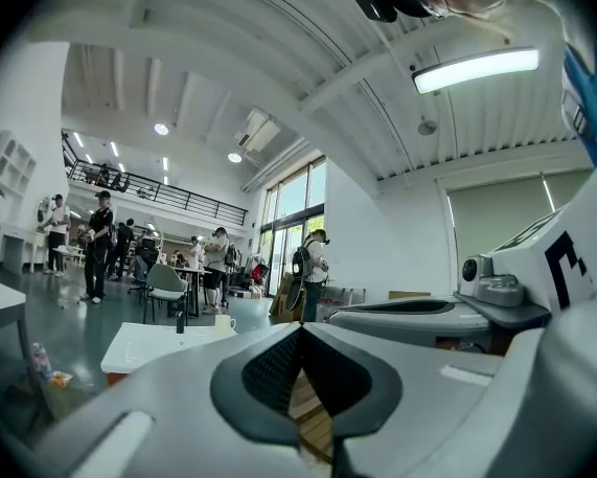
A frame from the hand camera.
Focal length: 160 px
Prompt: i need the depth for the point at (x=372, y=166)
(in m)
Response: Around 2.308 meters.

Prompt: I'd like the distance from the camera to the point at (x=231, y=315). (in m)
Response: Around 2.567 meters.

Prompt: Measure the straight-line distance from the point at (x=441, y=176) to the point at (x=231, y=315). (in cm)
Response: Around 419.9 centimeters.

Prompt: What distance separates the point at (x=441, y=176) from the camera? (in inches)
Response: Around 71.3 inches.

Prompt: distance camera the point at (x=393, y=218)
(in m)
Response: Around 2.380 meters.

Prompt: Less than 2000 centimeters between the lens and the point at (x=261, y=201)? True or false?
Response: True.

